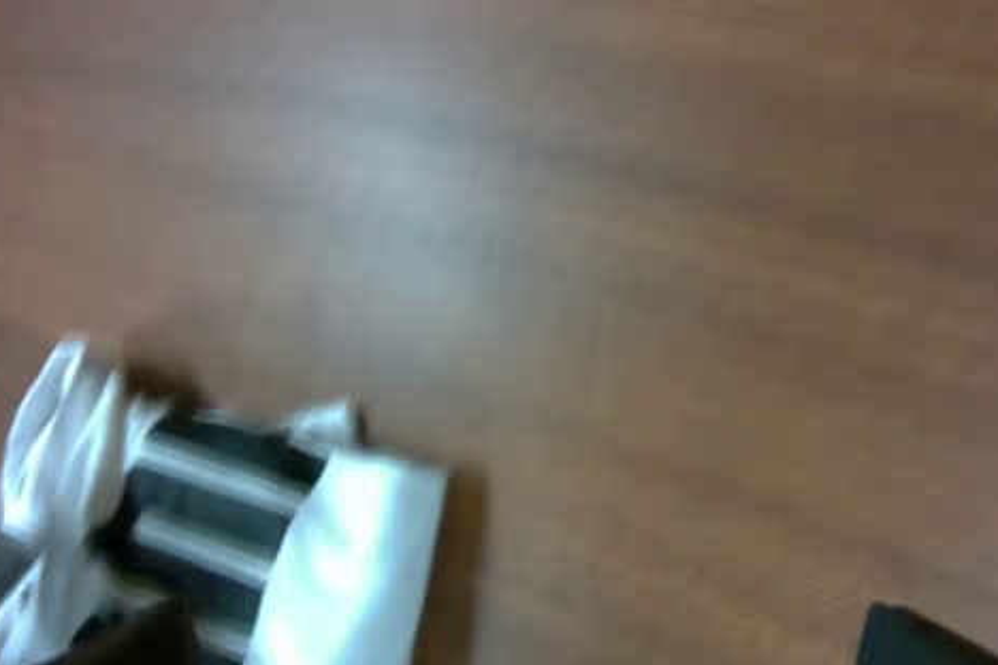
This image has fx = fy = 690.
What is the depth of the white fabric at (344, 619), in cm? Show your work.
Actual size ≈ 6.5 cm
Edges: (263, 604), (414, 633)
Apparent size = sqrt((414 - 263)^2 + (633 - 604)^2) = 154 px
Distance from the camera = focal length * actual size / apparent size = 690 * 6.5 / 154 = 29.1 cm
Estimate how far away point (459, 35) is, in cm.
28.8
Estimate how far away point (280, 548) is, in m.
0.296
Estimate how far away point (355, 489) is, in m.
0.285
